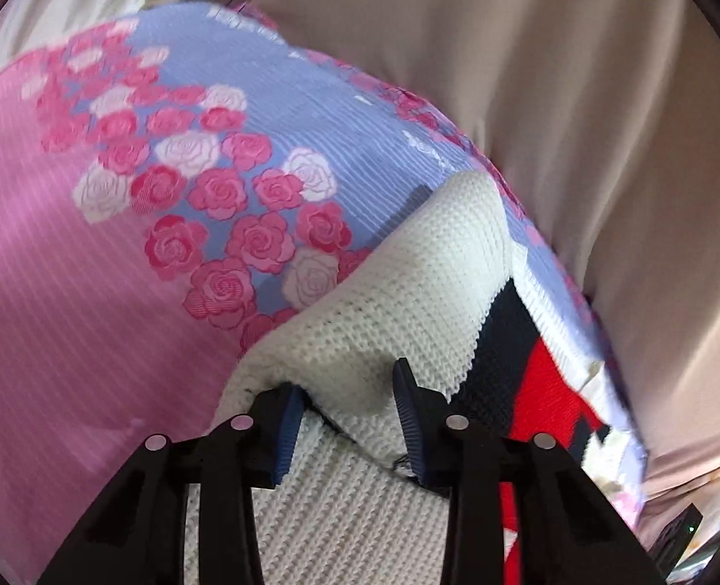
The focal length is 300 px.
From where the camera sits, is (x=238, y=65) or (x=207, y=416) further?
(x=238, y=65)

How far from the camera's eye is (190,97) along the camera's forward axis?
0.469 ft

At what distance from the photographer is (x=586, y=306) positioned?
385mm

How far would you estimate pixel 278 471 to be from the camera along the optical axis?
0.07m

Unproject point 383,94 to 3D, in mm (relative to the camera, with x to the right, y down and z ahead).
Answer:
(30, -237, 303)

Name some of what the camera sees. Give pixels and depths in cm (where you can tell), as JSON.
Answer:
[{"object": "bedspread", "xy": [84, 274]}, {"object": "knitted sweater", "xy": [414, 284], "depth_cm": 13.7}, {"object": "beige curtain", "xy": [569, 95], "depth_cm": 20.7}]

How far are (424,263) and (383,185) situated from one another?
0.08 metres

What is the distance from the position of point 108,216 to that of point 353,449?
15.5cm

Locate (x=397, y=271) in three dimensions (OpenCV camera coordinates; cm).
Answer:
(1.7, -0.9, 13.7)

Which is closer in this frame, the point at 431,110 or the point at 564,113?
the point at 564,113

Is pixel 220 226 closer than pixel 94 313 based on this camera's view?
No

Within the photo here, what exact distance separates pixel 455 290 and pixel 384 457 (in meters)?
0.09

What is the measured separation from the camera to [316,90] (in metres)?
0.21

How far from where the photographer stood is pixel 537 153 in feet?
0.96

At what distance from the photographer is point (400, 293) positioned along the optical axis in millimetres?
132

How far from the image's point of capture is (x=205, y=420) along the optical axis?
3.73 inches

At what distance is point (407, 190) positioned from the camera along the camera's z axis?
20.9 centimetres
